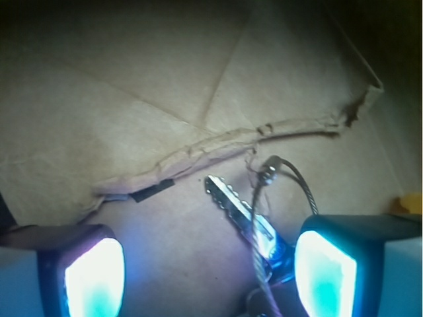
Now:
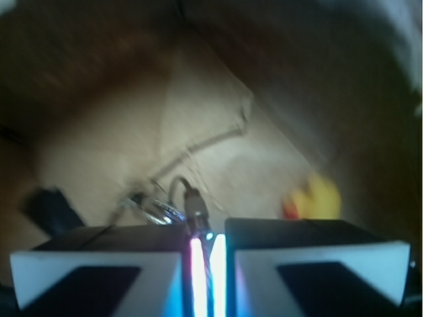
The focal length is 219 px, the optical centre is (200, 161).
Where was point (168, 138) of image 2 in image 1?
[227, 105]
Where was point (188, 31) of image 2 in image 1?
out of view
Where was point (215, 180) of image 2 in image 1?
[292, 206]
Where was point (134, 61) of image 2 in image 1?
out of view
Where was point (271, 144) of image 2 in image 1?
[375, 170]
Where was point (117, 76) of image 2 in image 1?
out of view
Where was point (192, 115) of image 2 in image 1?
[273, 84]
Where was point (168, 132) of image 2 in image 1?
[229, 95]
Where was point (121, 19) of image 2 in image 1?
out of view
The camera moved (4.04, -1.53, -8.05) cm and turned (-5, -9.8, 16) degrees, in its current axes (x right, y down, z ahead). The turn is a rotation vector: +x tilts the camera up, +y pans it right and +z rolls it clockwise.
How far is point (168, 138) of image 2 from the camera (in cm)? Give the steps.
Same point in image 1: (227, 105)
Lens distortion: small
Without the rotation = (227, 105) rotated by (5, 9.8, -16) degrees = (247, 71)
Parallax in x = 247 − 168 = 79 px
Pixels from centre = 247 − 200 = 47 px
Depth = (focal length × move right − pixels from centre × move ahead) / parallax = (219 × 4.04 − 47 × (-8.05)) / 79 = (884.76 − (-378.35)) / 79 = 1263.11 / 79 = 16.0 cm
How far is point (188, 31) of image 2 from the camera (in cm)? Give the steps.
Same point in image 1: out of view, so can't triangulate
Depth ≈ 16.8 cm
